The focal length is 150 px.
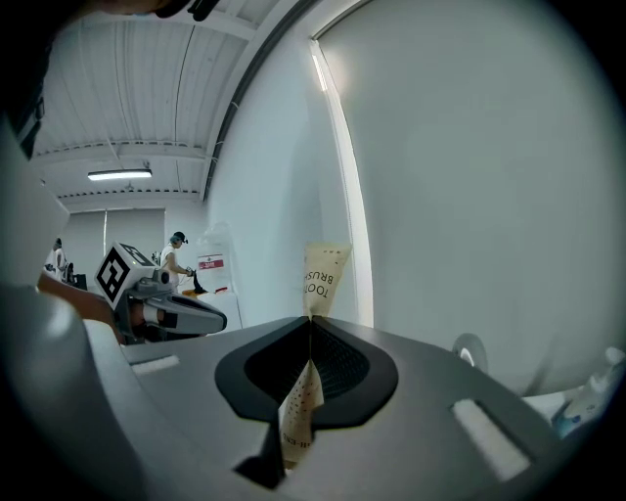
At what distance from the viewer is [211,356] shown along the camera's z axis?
5.1 centimetres

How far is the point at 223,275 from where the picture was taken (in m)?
1.05

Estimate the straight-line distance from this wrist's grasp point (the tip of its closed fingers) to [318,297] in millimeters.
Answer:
18

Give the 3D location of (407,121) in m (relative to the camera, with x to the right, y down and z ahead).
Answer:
(0.264, -0.349, 0.304)

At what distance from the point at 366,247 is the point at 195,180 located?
3850mm

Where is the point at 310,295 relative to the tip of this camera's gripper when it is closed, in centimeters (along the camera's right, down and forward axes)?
(0.4, -1.1, 1.3)

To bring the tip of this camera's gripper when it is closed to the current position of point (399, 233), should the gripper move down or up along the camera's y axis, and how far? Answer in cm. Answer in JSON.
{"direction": "up", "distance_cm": 8.4}

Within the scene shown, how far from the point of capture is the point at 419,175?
1.019 ft

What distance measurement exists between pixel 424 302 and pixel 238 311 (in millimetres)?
1199

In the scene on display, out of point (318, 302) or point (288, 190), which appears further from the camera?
point (288, 190)

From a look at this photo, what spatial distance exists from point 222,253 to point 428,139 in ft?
4.35

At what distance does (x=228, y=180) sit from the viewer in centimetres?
118.5

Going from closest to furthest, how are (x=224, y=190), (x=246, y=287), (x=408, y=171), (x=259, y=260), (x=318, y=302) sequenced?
1. (x=318, y=302)
2. (x=408, y=171)
3. (x=259, y=260)
4. (x=246, y=287)
5. (x=224, y=190)

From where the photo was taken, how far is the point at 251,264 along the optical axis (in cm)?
73.0

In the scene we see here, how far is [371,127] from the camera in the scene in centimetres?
38.8

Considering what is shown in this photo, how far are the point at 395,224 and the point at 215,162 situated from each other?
287.7 cm

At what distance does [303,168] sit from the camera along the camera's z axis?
0.39 m

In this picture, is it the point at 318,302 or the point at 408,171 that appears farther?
the point at 408,171

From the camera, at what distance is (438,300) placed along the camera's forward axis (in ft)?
0.94

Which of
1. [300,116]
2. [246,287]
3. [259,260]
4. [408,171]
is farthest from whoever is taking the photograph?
[246,287]

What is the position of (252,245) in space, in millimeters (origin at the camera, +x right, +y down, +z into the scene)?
(-303, 1, 699)

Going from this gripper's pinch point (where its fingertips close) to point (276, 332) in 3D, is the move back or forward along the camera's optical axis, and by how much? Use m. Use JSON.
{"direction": "back", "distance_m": 0.021}

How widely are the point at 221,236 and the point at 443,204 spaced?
130.1cm

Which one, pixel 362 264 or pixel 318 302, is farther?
pixel 362 264

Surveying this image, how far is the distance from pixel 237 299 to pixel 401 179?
4.088 feet

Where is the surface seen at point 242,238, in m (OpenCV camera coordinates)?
(-0.434, -0.040, 0.838)

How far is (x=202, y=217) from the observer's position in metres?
3.30
